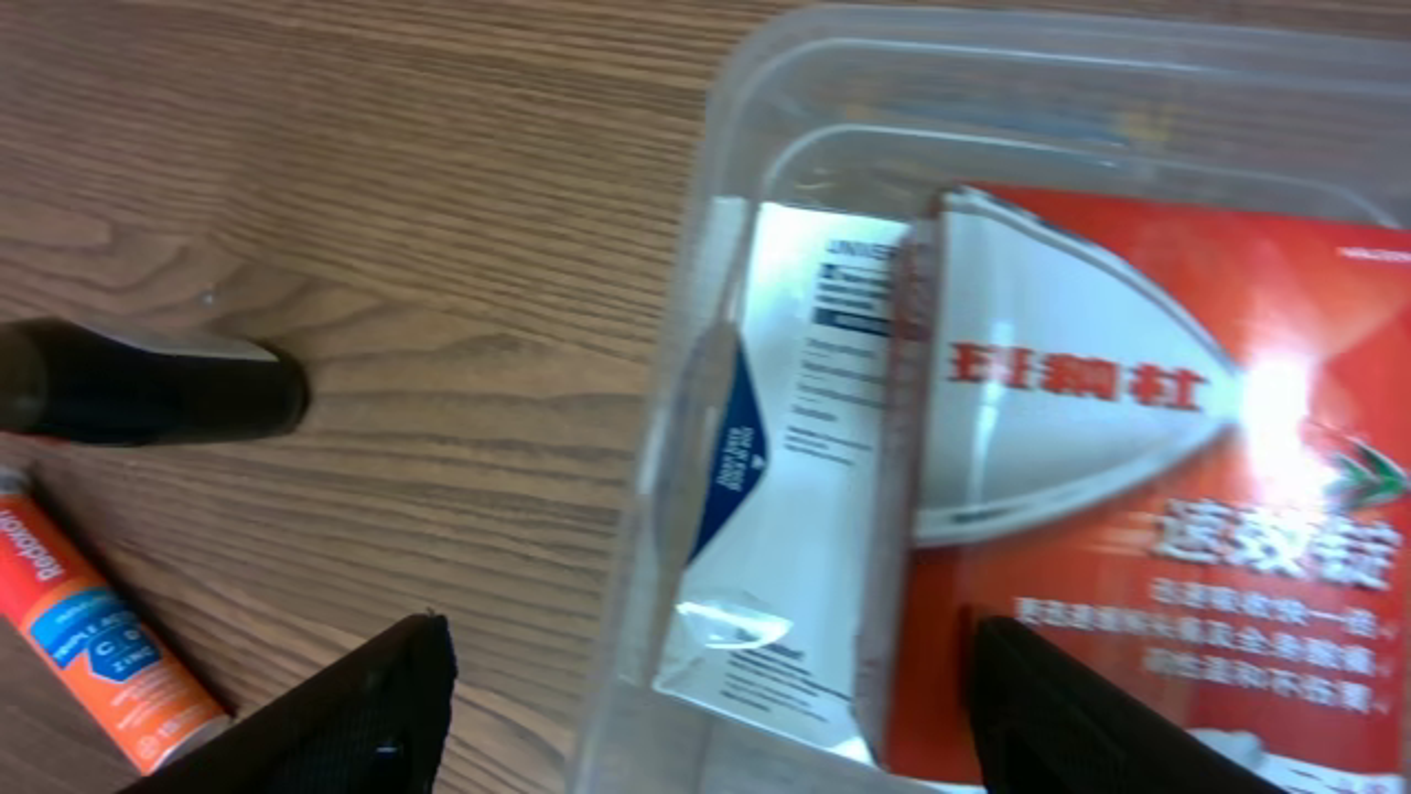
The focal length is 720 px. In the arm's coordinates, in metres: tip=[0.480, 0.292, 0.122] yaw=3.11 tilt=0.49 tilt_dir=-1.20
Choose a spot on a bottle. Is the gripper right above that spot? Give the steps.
Bottle: at (104, 384)
Spot straight below the gripper: (751, 571)
Error right in the image ~ -0.181 m
Error up in the image ~ 0.038 m
Image right, in the arm's axes = (cos(yaw), sin(yaw)) = (cos(3.11), sin(3.11)) = (-1.000, 0.032)
Image up, in the arm's axes = (-sin(yaw), cos(yaw)) = (-0.032, -1.000)
Move = error right * image right + error up * image up = -0.181 * (-1.000, 0.032) + 0.038 * (-0.032, -1.000) = (0.180, -0.044) m
Target = tip + move = (0.480, 0.292) + (0.180, -0.044) = (0.660, 0.248) m
Length of the move = sqrt(0.180**2 + (-0.044)**2) = 0.185 m
Lined up (within 0.02 m)? 0.185 >= 0.02, so no
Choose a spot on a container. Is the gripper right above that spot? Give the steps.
Container: at (1286, 131)
Spot straight below the gripper: (751, 571)
Error right in the image ~ 0.134 m
Error up in the image ~ 0.107 m
Image right, in the arm's axes = (cos(yaw), sin(yaw)) = (cos(3.11), sin(3.11)) = (-1.000, 0.032)
Image up, in the arm's axes = (-sin(yaw), cos(yaw)) = (-0.032, -1.000)
Move = error right * image right + error up * image up = 0.134 * (-1.000, 0.032) + 0.107 * (-0.032, -1.000) = (-0.137, -0.103) m
Target = tip + move = (0.480, 0.292) + (-0.137, -0.103) = (0.343, 0.189) m
Length of the move = sqrt((-0.137)**2 + (-0.103)**2) = 0.171 m
Lined up (within 0.02 m)? 0.171 >= 0.02, so no
